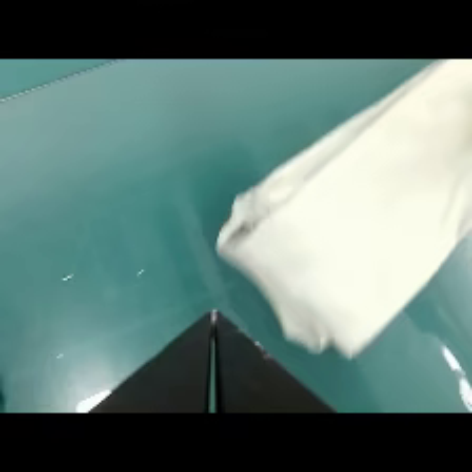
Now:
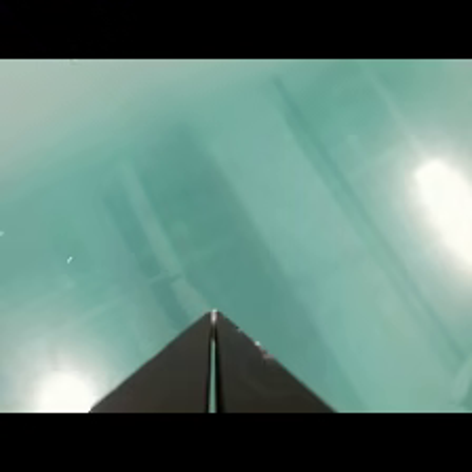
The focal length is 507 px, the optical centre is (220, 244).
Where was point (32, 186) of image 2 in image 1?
[113, 201]
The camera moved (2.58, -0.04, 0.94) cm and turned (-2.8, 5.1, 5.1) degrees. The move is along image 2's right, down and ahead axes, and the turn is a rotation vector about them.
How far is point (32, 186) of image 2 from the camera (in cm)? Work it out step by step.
In image 1: (113, 201)
Lens distortion: small
With the camera's turn undone = (113, 201) rotated by (2.8, -5.1, -5.1) degrees = (60, 187)
Parallax in x = 60 - 32 = 28 px
Pixels from centre = 60 - 220 = -160 px
Depth = (focal length × move right - pixels from centre × move ahead) / parallax = (507 × 2.58 - (-160) × 0.94) / 28 = (1308.06 - (-150.4)) / 28 = 1458.46 / 28 = 52.1 cm
